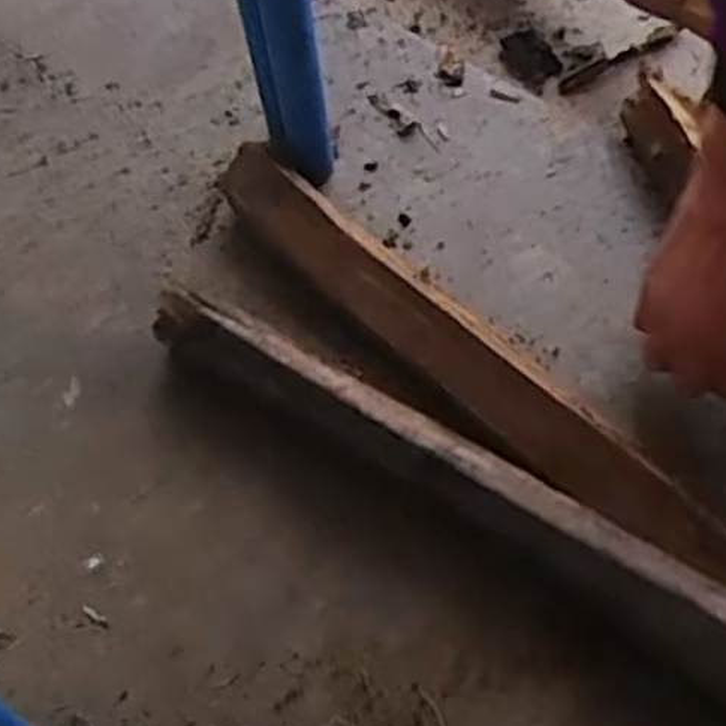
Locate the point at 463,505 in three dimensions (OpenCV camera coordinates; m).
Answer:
(0.052, 0.074, 0.520)

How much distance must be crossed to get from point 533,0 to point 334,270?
27.6cm

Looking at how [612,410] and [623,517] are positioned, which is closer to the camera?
[623,517]

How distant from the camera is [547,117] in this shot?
25.50 inches

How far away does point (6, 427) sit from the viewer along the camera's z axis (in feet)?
1.782

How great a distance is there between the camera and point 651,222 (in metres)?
0.618

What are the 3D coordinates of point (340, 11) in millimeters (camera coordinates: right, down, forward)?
(-15, -236, 676)

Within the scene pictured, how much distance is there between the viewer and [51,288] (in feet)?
1.895

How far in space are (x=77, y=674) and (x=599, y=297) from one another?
0.358m

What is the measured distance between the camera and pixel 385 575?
514 mm

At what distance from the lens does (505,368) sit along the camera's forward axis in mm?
538

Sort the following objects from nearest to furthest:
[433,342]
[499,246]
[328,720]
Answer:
[328,720]
[433,342]
[499,246]

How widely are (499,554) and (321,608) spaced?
0.096m

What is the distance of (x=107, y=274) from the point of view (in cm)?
58.4

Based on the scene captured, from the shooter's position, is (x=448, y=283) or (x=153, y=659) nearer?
(x=153, y=659)

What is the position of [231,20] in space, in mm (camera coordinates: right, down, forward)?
(-87, -226, 664)

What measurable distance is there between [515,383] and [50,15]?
1.291 ft

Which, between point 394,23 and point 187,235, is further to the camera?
point 394,23

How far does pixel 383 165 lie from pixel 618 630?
12.13 inches

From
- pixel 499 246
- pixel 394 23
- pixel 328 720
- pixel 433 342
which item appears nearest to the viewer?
pixel 328 720

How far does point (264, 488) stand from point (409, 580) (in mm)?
91

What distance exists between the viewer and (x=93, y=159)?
617 millimetres

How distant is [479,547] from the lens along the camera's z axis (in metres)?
0.514
